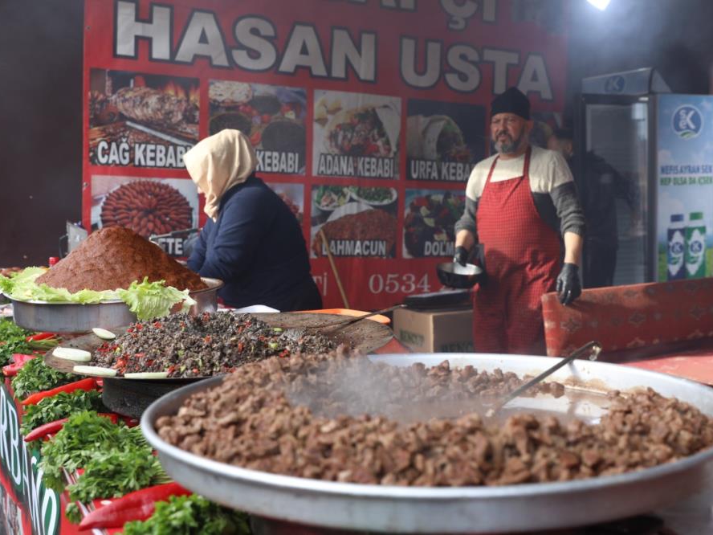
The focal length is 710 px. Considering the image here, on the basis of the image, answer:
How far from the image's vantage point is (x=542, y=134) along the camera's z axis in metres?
6.33

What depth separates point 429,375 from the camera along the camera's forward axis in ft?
4.15

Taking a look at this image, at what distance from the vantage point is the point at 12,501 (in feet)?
7.22

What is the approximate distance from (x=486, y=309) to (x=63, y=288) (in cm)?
307

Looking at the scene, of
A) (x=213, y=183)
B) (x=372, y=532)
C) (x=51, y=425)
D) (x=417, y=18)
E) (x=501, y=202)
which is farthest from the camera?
(x=417, y=18)

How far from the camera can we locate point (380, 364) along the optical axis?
1.31 metres

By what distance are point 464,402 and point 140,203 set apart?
4.22 m

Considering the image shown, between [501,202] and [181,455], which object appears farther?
[501,202]

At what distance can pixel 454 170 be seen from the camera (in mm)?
5974

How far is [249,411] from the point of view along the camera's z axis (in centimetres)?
102

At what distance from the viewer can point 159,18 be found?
195 inches

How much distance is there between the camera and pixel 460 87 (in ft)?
19.4

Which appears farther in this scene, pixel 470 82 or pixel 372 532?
pixel 470 82

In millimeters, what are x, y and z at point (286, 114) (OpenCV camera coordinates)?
(-531, -1156, 5350)

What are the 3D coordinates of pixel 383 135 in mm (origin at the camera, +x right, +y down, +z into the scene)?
(218, -1067, 5700)

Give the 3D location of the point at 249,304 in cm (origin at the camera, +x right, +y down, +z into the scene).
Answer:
(-56, 19, 369)

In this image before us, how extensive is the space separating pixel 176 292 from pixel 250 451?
1.57 metres

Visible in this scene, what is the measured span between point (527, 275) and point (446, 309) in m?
0.81

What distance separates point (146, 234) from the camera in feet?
16.6

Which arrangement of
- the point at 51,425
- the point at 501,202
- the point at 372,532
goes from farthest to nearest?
the point at 501,202 > the point at 51,425 > the point at 372,532

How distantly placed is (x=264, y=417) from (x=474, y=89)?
17.7ft

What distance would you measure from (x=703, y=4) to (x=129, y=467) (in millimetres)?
5754
